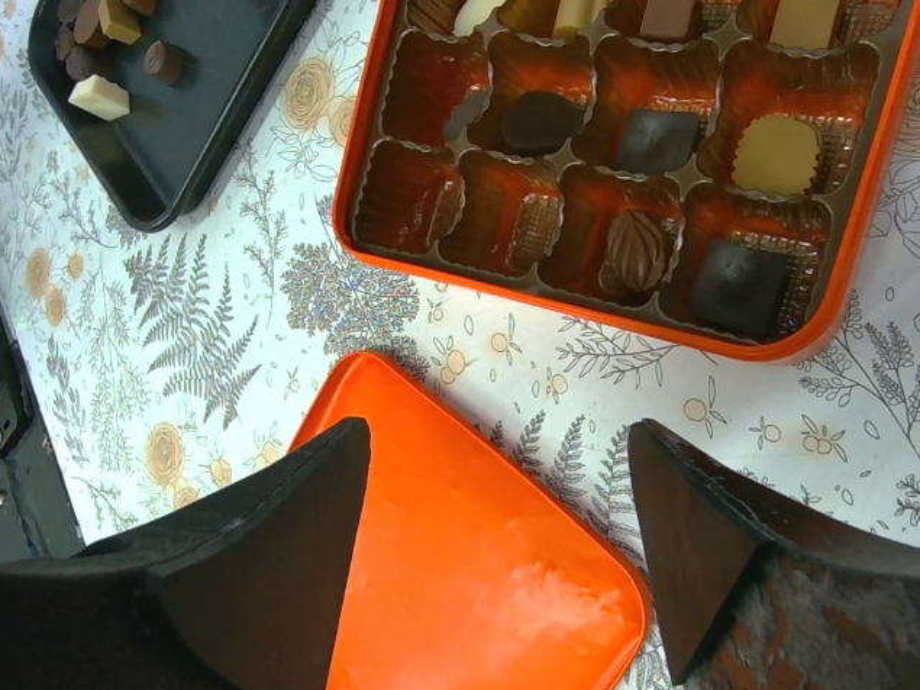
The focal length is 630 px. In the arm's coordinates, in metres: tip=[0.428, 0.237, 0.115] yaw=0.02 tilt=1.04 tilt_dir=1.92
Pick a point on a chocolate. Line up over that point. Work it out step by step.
Chocolate: pixel (544, 119)
Where the gripper would land: (637, 419)
Offset right in the image: about -0.024 m
Offset up in the image: about 0.114 m
Image right, in the arm's axes = (cos(yaw), sin(yaw)) = (cos(0.02), sin(0.02)) = (1.000, 0.020)
Image up, in the arm's axes = (-sin(yaw), cos(yaw)) = (-0.020, 1.000)
Move = offset right * image right + offset up * image up = -0.024 * (1.000, 0.020) + 0.114 * (-0.020, 1.000) = (-0.026, 0.114) m
Goal = tip + move = (0.428, 0.237) + (-0.026, 0.114) = (0.402, 0.351) m
Distance to move = sqrt((-0.026)^2 + 0.114^2) = 0.117 m
Lined up already (within 0.02 m)? 0.117 >= 0.02, so no
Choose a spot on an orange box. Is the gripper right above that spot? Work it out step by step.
Orange box: pixel (462, 213)
Where the gripper would land: (637, 419)
Offset right in the image: about -0.055 m
Offset up in the image: about 0.080 m
Image right, in the arm's axes = (cos(yaw), sin(yaw)) = (cos(0.02), sin(0.02)) = (1.000, 0.020)
Image up, in the arm's axes = (-sin(yaw), cos(yaw)) = (-0.020, 1.000)
Move = offset right * image right + offset up * image up = -0.055 * (1.000, 0.020) + 0.080 * (-0.020, 1.000) = (-0.057, 0.079) m
Goal = tip + move = (0.428, 0.237) + (-0.057, 0.079) = (0.371, 0.316) m
Distance to move = sqrt((-0.057)^2 + 0.079^2) = 0.097 m
Lined up (within 0.02 m)? 0.097 >= 0.02, so no
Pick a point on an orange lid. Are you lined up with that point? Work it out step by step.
Orange lid: pixel (497, 605)
Where the gripper would land: (637, 419)
Offset right in the image: about -0.063 m
Offset up in the image: about -0.080 m
Image right, in the arm's axes = (cos(yaw), sin(yaw)) = (cos(0.02), sin(0.02)) = (1.000, 0.020)
Image up, in the arm's axes = (-sin(yaw), cos(yaw)) = (-0.020, 1.000)
Move = offset right * image right + offset up * image up = -0.063 * (1.000, 0.020) + (-0.080) * (-0.020, 1.000) = (-0.061, -0.081) m
Goal = tip + move = (0.428, 0.237) + (-0.061, -0.081) = (0.367, 0.156) m
Distance to move = sqrt((-0.061)^2 + (-0.081)^2) = 0.101 m
Lined up (within 0.02 m)? 0.101 >= 0.02, so no
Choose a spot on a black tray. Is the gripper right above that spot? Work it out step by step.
Black tray: pixel (155, 152)
Where the gripper would land: (637, 419)
Offset right in the image: about -0.321 m
Offset up in the image: about 0.173 m
Image right, in the arm's axes = (cos(yaw), sin(yaw)) = (cos(0.02), sin(0.02)) = (1.000, 0.020)
Image up, in the arm's axes = (-sin(yaw), cos(yaw)) = (-0.020, 1.000)
Move = offset right * image right + offset up * image up = -0.321 * (1.000, 0.020) + 0.173 * (-0.020, 1.000) = (-0.324, 0.167) m
Goal = tip + move = (0.428, 0.237) + (-0.324, 0.167) = (0.104, 0.404) m
Distance to move = sqrt((-0.324)^2 + 0.167^2) = 0.365 m
Lined up (within 0.02 m)? 0.365 >= 0.02, so no
